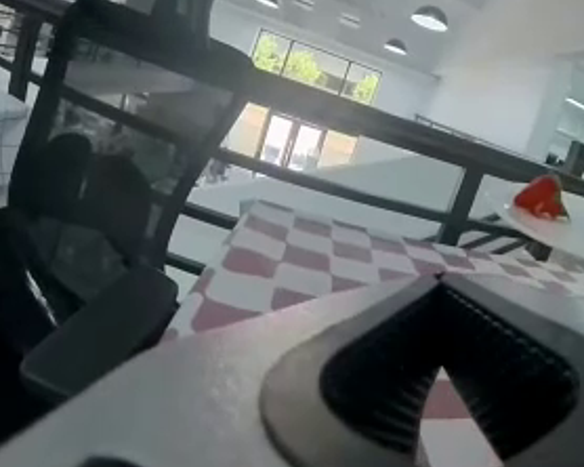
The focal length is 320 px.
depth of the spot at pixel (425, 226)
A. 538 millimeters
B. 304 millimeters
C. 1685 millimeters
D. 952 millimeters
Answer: D. 952 millimeters
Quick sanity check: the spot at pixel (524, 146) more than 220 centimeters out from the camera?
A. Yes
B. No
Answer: A. Yes
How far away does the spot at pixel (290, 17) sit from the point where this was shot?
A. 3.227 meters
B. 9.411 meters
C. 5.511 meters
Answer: C. 5.511 meters
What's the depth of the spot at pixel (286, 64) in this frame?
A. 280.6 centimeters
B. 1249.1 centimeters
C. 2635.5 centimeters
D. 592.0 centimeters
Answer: D. 592.0 centimeters
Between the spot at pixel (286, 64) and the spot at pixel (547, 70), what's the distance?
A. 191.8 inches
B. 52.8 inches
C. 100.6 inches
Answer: A. 191.8 inches
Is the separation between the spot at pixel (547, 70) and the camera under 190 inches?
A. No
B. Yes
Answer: B. Yes
